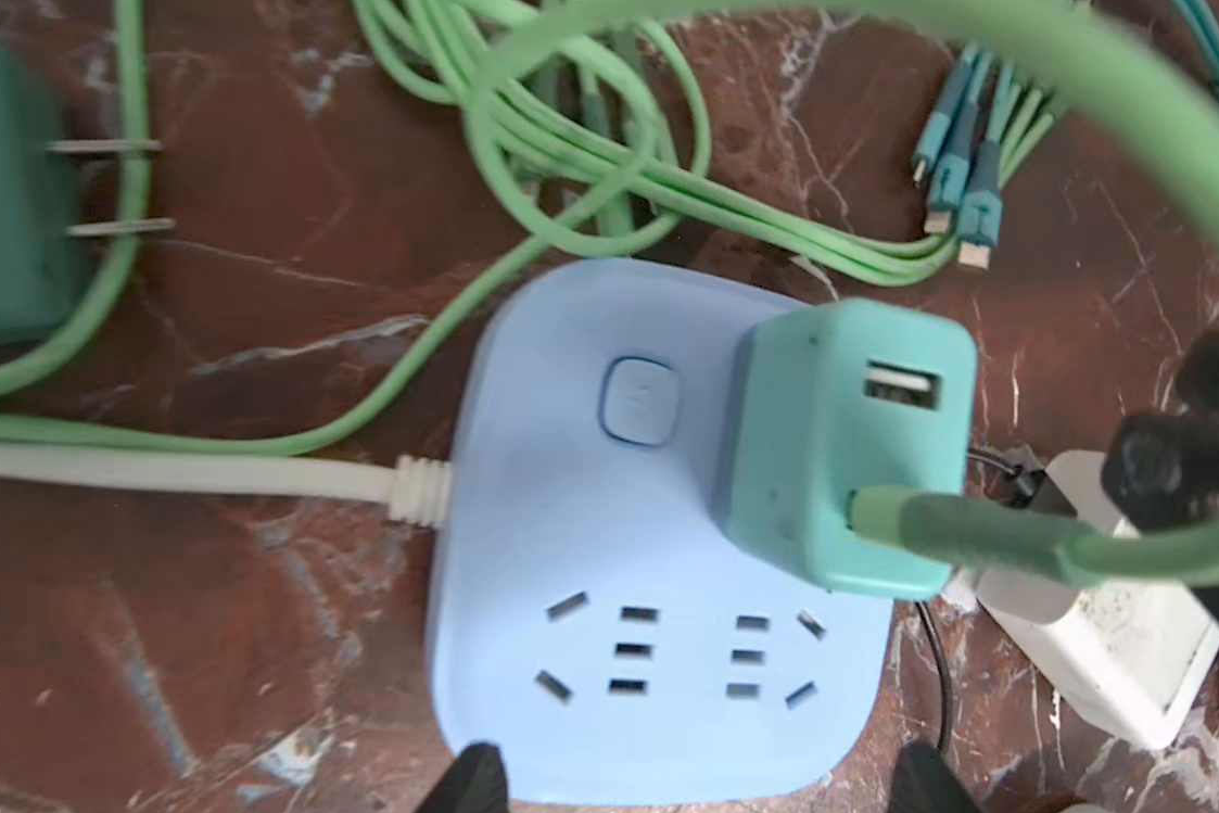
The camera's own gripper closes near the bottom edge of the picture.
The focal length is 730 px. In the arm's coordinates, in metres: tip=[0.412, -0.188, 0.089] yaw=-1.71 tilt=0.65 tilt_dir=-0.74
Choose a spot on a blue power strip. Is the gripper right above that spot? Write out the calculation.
Blue power strip: at (654, 645)
Where the gripper would land: (593, 676)
Offset right in the image ≈ 0.012 m
Offset up in the image ≈ 0.004 m
Image right, in the arm's axes = (cos(yaw), sin(yaw)) = (cos(-1.71), sin(-1.71)) = (-0.139, -0.990)
Image up, in the arm's axes = (-sin(yaw), cos(yaw)) = (0.990, -0.139)
Move = offset right * image right + offset up * image up = 0.012 * (-0.139, -0.990) + 0.004 * (0.990, -0.139) = (0.002, -0.012) m
Goal = tip + move = (0.412, -0.188) + (0.002, -0.012) = (0.414, -0.200) m
Length of the move = sqrt(0.002^2 + (-0.012)^2) = 0.012 m
Lined up (within 0.02 m)? 0.012 < 0.02, so yes
